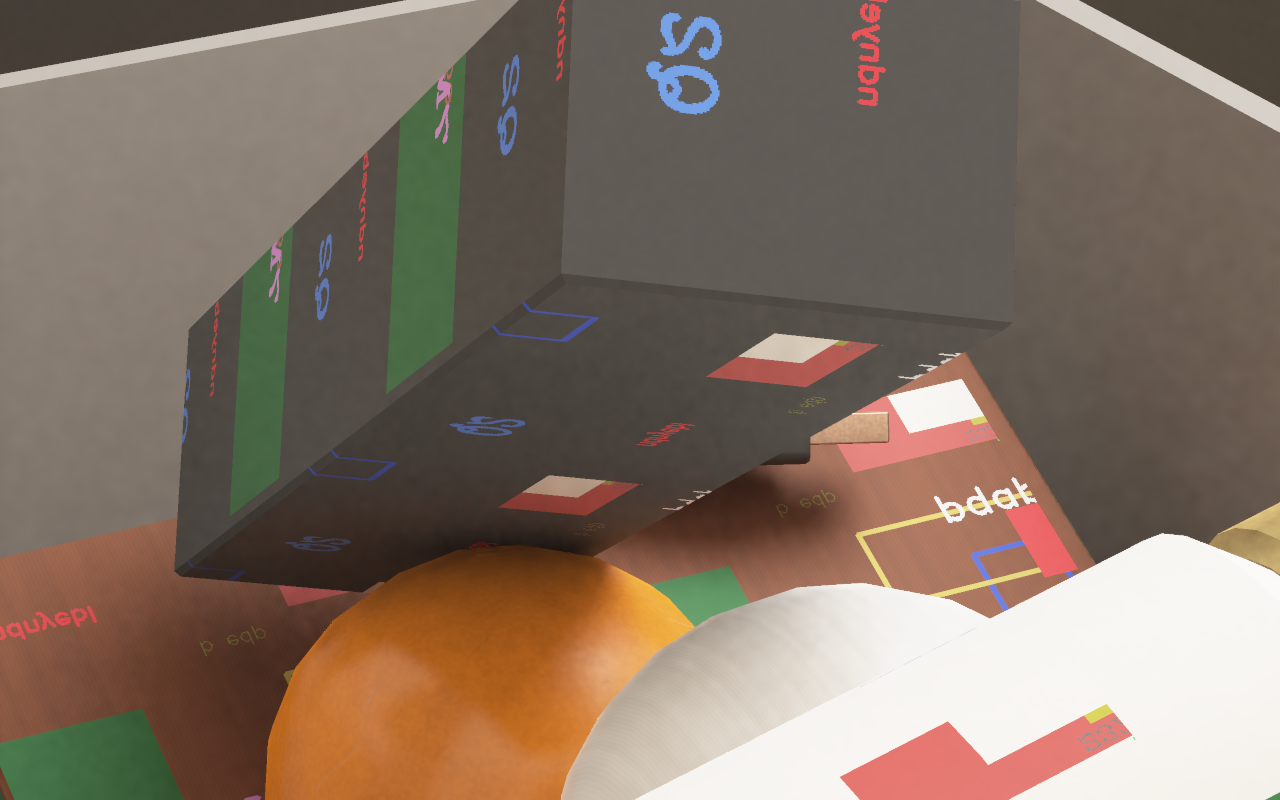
[request] What depth does the camera see the spot at [787, 577] at? No need to be exact.
[reply] 0.68 m
[request] What's the range from the camera to the box near [604, 281]? No need to be exact.
[reply] 0.46 m
[request] Who is nearer to the camera, the spot at [168, 488] or the spot at [418, 514]?
[reply] the spot at [418, 514]
[request] How much is the distance from the box near [604, 281] to the spot at [418, 514]? No need to be exact.
[reply] 0.13 m
[request] What's the length of the vector from the spot at [28, 509] to the spot at [351, 120]? No need to be exact.
[reply] 0.08 m
[request] Depth reading at the spot at [107, 43]? No need to be exact.
[reply] 0.87 m
